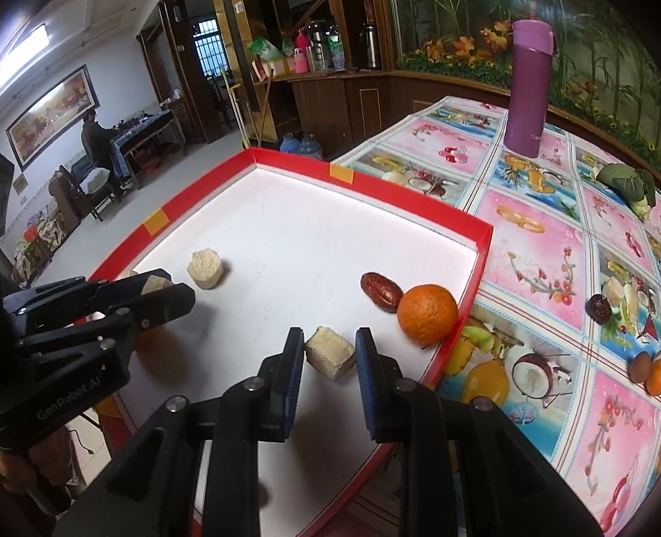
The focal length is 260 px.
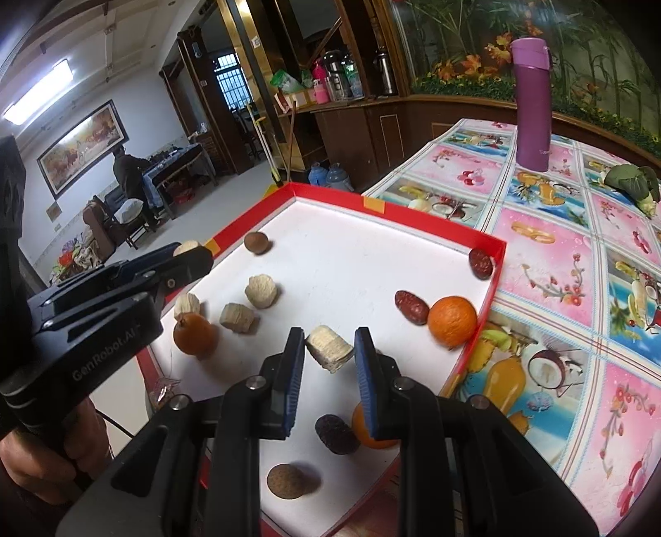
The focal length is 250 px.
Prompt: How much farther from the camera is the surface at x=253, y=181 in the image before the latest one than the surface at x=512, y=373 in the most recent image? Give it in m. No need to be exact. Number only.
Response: 0.14

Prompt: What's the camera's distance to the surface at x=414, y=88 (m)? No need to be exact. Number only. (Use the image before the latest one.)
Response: 1.04

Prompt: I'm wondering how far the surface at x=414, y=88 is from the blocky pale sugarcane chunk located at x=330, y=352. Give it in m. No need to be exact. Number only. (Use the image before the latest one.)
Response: 1.39

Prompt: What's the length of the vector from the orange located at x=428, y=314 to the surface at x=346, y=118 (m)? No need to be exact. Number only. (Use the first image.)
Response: 1.43

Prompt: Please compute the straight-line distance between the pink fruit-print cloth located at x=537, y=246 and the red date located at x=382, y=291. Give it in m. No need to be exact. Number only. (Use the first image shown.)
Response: 0.16

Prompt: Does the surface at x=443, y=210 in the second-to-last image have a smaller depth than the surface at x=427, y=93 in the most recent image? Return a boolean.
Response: True

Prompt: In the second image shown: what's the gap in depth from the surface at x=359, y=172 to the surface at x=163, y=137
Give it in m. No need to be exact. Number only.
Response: 1.71

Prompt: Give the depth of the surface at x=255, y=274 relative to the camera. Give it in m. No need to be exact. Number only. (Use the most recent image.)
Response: 0.24

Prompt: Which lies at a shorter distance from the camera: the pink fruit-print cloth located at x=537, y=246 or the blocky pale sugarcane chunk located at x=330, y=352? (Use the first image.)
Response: blocky pale sugarcane chunk

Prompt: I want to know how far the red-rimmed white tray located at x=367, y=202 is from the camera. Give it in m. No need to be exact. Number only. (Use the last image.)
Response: 0.25

